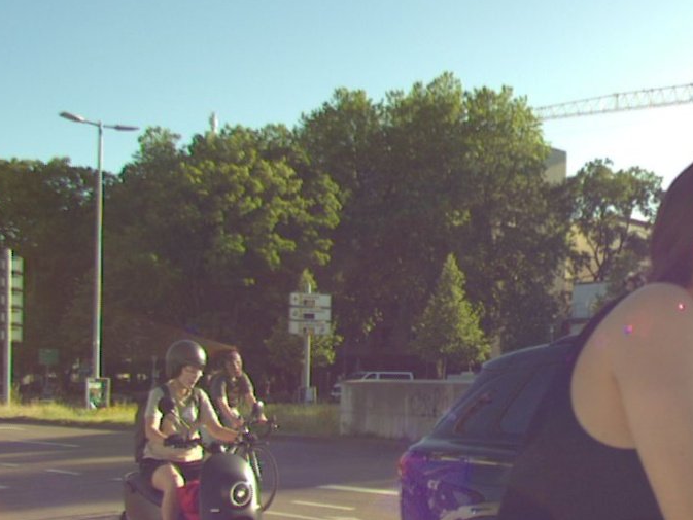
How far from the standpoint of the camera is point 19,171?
81326 mm

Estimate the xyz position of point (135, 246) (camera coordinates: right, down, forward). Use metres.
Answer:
(-12.70, -0.66, 67.28)

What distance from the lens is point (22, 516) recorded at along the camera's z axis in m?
11.3

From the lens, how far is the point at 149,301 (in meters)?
64.0

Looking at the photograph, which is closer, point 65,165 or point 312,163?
point 312,163

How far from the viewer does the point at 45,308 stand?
79.2m

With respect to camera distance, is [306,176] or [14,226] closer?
[306,176]

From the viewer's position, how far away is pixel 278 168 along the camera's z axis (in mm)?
68901

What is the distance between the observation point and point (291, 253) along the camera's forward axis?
216ft

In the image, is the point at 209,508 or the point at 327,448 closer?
the point at 209,508

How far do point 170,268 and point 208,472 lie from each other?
6238 centimetres

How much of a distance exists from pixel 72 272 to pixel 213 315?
45.5 feet

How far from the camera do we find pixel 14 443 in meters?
22.8

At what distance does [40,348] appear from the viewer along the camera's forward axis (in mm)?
70367

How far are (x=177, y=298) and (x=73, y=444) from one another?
42.9 m

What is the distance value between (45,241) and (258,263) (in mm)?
20185

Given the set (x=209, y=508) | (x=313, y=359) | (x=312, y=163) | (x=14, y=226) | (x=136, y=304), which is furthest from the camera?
(x=14, y=226)

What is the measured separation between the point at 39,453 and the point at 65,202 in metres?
63.9

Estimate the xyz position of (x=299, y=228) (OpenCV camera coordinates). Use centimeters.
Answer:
(-280, -191, 6843)

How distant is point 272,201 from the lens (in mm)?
68031

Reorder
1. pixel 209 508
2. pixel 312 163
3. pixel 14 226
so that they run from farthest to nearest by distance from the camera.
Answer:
pixel 14 226 → pixel 312 163 → pixel 209 508

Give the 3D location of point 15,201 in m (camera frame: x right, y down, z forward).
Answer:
(-23.60, -3.87, 80.95)

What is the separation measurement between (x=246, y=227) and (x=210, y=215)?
2435 mm
